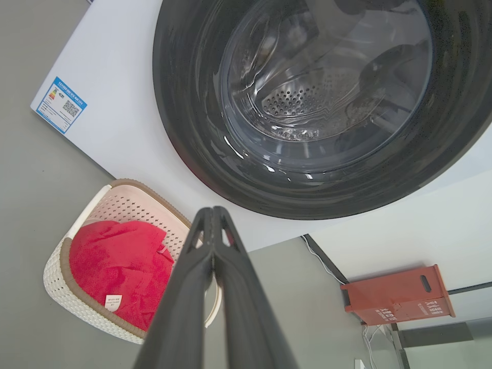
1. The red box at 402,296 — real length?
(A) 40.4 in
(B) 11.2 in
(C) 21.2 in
(C)
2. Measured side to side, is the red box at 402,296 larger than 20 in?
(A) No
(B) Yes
(A)
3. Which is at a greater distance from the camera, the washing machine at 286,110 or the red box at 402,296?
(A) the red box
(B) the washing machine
(A)
